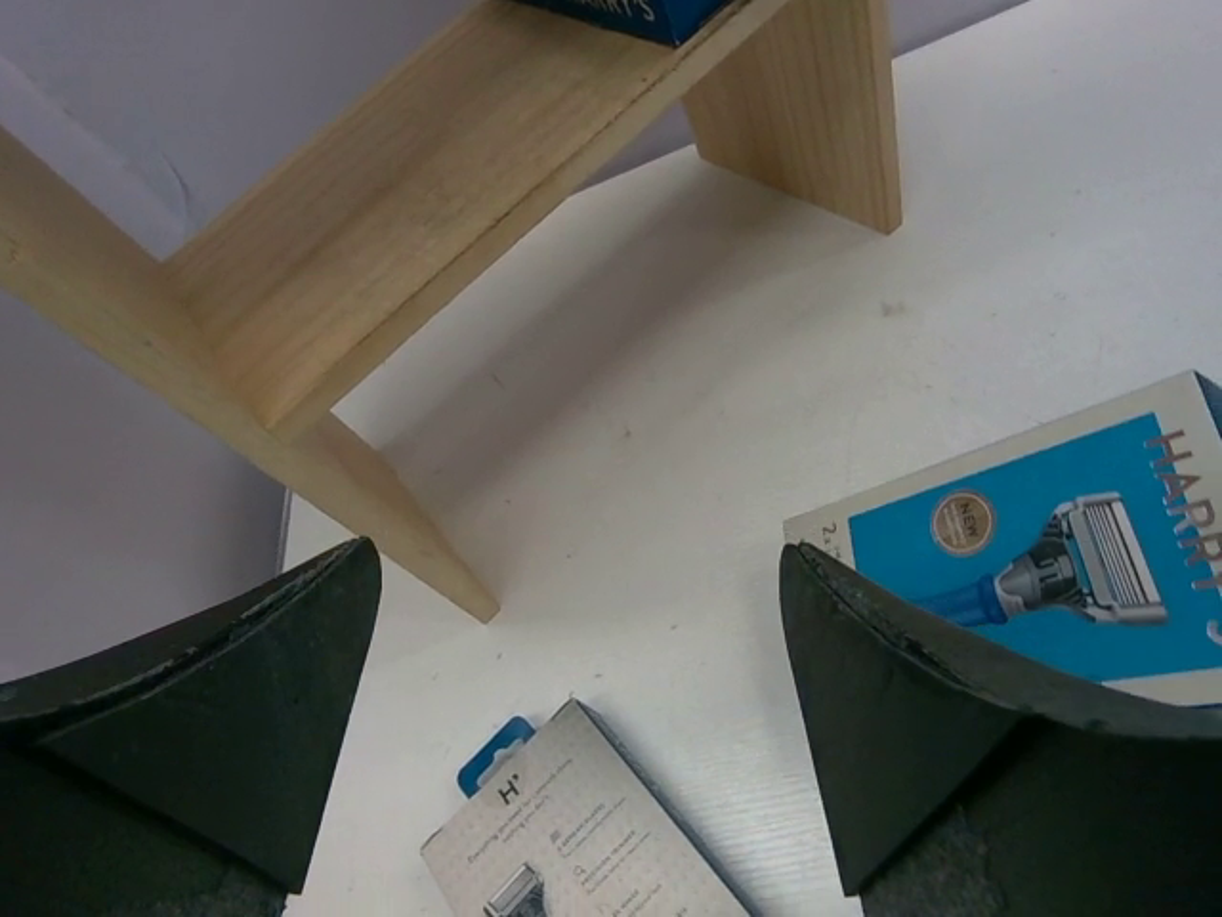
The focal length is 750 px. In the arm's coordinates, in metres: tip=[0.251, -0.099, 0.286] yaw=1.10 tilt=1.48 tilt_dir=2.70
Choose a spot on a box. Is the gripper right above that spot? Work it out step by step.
Box: at (1066, 539)
Spot straight below the gripper: (800, 801)
Error right in the picture ≈ 0.124 m
Error up in the picture ≈ 0.065 m
Picture right, in the arm's axes = (cos(yaw), sin(yaw)) = (cos(1.10), sin(1.10)) = (0.454, 0.891)
Picture up, in the arm's axes = (-sin(yaw), cos(yaw)) = (-0.891, 0.454)
Move = error right × picture right + error up × picture up = 0.124 × (0.454, 0.891) + 0.065 × (-0.891, 0.454) = (-0.002, 0.140) m
Target = tip + move = (0.251, -0.099) + (-0.002, 0.140) = (0.249, 0.041) m
Length of the move = √((-0.002)² + 0.140²) = 0.140 m
Lined up (within 0.02 m)? 0.140 ≥ 0.02, so no
